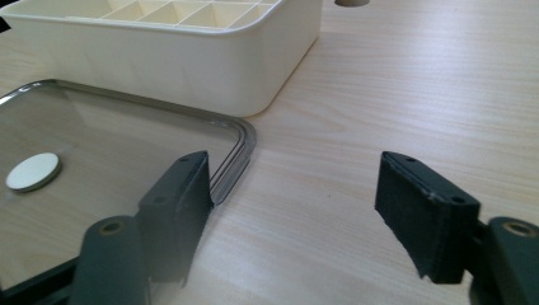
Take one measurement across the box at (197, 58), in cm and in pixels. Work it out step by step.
True size ≈ 26.9 cm
Opposite edges: (41, 58), (301, 58)
Size in pixels = 301 - 41 = 260 px
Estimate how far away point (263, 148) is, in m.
0.207
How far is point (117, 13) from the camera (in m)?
0.326
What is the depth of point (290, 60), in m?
0.256
